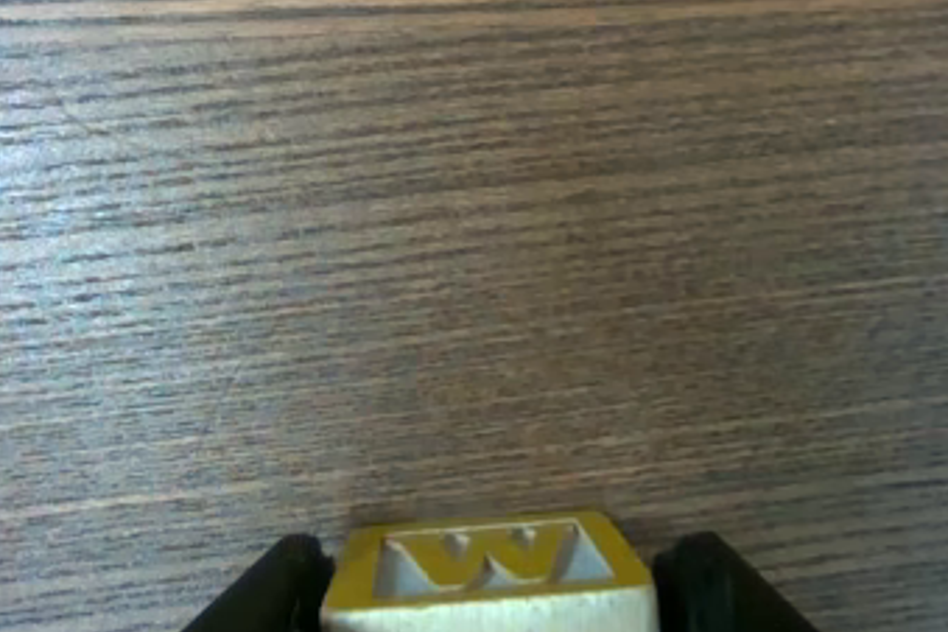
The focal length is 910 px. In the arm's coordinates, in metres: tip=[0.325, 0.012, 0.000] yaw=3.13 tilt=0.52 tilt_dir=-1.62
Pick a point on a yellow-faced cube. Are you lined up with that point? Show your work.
Yellow-faced cube: at (490, 611)
Going straight down, the gripper lands at: (498, 584)
Gap right in the picture: about -0.001 m
Gap up in the picture: about 0.002 m
Picture right, in the arm's axes = (cos(yaw), sin(yaw)) = (cos(3.13), sin(3.13)) = (-1.000, 0.012)
Picture up, in the arm's axes = (-sin(yaw), cos(yaw)) = (-0.012, -1.000)
Move = gap right * picture right + gap up * picture up = -0.001 * (-1.000, 0.012) + 0.002 * (-0.012, -1.000) = (0.001, -0.002) m
New position = tip + move = (0.325, 0.012) + (0.001, -0.002) = (0.326, 0.010) m
Length of the move = sqrt(0.001^2 + (-0.002)^2) = 0.002 m
Lined up (within 0.02 m)? 0.002 < 0.02, so yes
